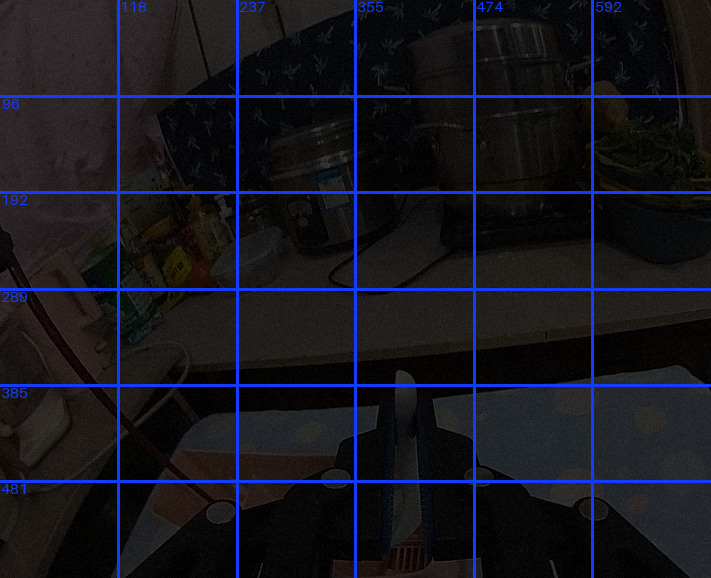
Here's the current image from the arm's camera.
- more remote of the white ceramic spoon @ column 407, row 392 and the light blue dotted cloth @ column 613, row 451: The light blue dotted cloth
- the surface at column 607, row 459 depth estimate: 24.7 cm
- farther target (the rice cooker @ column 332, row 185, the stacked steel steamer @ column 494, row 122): The rice cooker
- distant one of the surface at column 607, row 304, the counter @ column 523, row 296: The counter @ column 523, row 296
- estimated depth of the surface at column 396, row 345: 44.9 cm
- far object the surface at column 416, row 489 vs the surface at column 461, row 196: The surface at column 461, row 196
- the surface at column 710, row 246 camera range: 36.7 cm
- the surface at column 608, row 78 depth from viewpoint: 59.8 cm
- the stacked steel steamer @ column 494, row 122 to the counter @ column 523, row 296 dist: 25.2 cm
